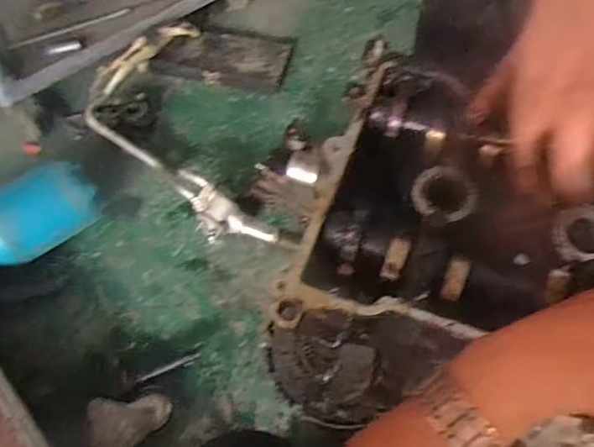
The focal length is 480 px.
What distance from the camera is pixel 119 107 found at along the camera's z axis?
3.392 feet

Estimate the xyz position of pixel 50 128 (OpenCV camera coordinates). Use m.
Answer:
(-0.520, -0.201, 1.018)

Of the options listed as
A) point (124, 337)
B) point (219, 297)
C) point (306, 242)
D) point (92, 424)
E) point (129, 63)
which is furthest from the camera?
point (129, 63)

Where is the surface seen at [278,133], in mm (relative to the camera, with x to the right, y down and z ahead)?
(-40, -202, 1081)

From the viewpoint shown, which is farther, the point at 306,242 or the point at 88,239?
the point at 88,239

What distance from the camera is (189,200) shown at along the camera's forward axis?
89.3cm

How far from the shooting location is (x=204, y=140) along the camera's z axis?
1053 millimetres

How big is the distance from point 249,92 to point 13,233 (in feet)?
1.916

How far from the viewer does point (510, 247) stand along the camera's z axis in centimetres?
31.3

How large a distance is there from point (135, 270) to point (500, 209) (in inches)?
28.83

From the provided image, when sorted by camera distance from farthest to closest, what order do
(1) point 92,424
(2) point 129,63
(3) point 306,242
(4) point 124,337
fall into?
1. (2) point 129,63
2. (4) point 124,337
3. (1) point 92,424
4. (3) point 306,242

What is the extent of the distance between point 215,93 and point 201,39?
15.7cm

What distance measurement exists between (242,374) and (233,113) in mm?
592

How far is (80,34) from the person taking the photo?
102.9cm

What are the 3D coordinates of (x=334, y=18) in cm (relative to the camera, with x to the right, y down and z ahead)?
(10.8, -59.1, 138.8)

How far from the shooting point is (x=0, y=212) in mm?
830

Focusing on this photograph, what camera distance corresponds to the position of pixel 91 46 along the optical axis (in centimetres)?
104.4

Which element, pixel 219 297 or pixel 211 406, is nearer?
pixel 211 406

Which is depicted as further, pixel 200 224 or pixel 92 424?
pixel 200 224

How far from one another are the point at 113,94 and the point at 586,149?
0.978 meters

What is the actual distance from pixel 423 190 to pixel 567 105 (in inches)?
4.35

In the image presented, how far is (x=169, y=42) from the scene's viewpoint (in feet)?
3.669

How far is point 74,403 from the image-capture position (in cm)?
69.0
